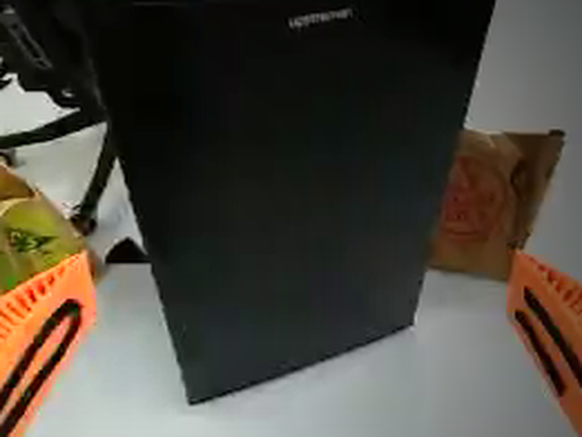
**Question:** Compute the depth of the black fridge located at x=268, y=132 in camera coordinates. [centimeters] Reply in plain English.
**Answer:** Somewhere near 60.8 centimeters.

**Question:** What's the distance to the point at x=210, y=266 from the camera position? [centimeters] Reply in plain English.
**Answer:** That's 75.1 centimeters.

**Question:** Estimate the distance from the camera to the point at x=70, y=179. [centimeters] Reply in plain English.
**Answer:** Around 141.6 centimeters.

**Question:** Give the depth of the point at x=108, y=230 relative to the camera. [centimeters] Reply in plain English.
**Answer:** About 129.8 centimeters.

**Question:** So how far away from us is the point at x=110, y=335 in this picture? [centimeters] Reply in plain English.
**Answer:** 112.2 centimeters.

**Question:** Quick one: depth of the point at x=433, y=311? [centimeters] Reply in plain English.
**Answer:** That's 114.5 centimeters.

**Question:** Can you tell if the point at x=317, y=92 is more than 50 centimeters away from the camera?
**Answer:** Yes.

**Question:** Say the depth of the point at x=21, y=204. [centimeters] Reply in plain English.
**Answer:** 97.5 centimeters or so.

